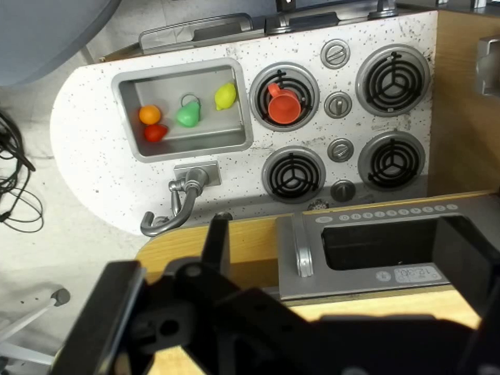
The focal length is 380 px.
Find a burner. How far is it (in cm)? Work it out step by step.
Position in the image: (393, 73)
Edges: (356, 80), (428, 80)
Apparent size = 428 − 356 = 72 px
Real size ≈ 13.1 cm
Distance from the camera = focal length × real size / apparent size = 380 × 13.1 / 72 = 69.1 cm
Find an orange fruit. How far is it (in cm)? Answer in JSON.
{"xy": [150, 113], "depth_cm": 76.3}
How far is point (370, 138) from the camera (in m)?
0.755
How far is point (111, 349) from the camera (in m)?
0.083
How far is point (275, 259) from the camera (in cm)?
58.7
